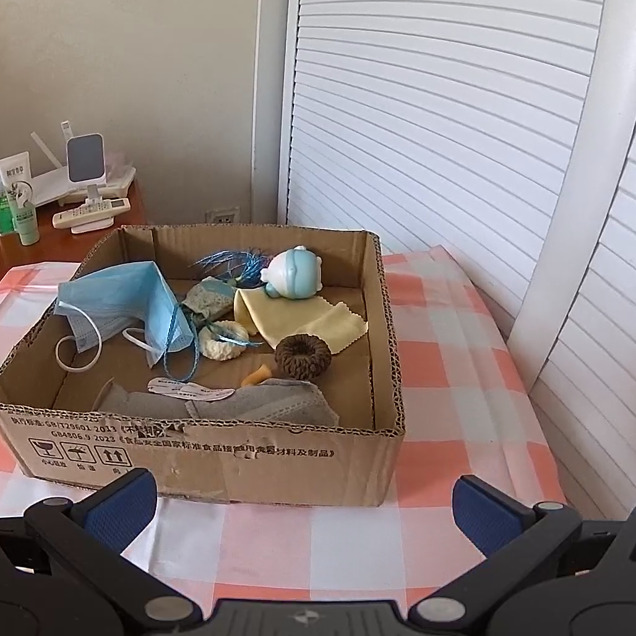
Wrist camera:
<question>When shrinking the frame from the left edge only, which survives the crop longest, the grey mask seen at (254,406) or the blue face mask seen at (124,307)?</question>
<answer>the grey mask</answer>
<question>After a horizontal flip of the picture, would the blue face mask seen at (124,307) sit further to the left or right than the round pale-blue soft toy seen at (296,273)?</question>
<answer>right</answer>
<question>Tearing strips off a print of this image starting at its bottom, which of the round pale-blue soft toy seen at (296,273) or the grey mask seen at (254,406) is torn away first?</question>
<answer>the grey mask</answer>
